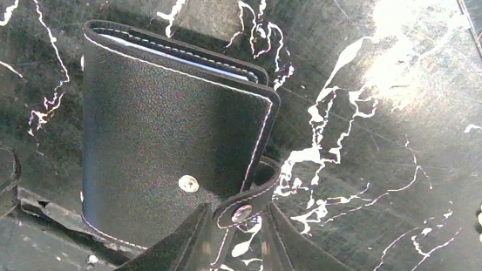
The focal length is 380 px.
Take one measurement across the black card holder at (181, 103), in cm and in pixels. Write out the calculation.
Real size ≈ 7.9 cm
Edge pixels: (83, 140), (266, 142)
Size in the image = √((266 - 83)² + (142 - 140)²) = 183 px
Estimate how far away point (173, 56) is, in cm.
14.3
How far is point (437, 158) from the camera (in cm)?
16.2
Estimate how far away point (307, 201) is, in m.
0.19
